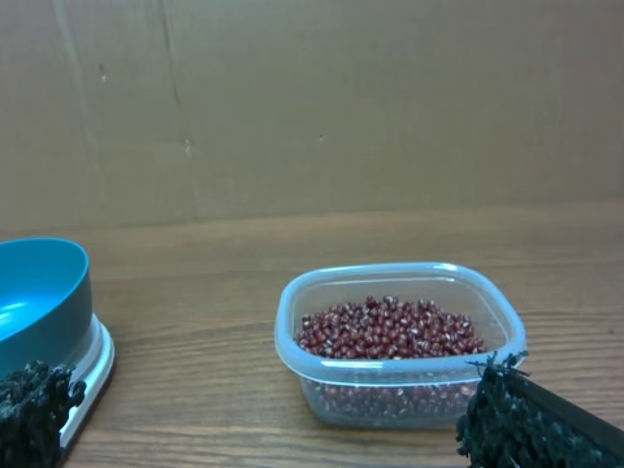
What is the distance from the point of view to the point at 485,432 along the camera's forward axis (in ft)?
0.31

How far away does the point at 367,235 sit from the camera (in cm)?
56.6

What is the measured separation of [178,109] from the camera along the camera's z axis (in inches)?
22.46

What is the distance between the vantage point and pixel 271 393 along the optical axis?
0.33 meters

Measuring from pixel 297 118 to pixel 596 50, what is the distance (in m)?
0.38

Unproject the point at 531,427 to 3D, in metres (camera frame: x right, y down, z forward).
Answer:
(0.039, 0.035, 0.080)

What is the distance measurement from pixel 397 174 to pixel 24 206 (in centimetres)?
57.6

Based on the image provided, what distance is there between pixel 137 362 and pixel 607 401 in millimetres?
368

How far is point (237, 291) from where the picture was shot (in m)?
0.46

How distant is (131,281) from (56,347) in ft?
0.72

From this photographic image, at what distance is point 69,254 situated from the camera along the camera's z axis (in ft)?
1.14

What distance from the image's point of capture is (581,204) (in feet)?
2.03

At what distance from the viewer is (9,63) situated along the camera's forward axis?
0.54 m

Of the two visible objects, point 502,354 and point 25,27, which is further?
point 25,27

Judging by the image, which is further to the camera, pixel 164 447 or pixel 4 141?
pixel 4 141

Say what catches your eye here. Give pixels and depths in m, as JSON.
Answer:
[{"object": "beans", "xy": [389, 329], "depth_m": 0.314}, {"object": "cardboard wall", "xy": [382, 105], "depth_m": 0.577}]

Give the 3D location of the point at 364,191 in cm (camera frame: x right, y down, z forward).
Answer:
(7.5, -6.2, 62.7)
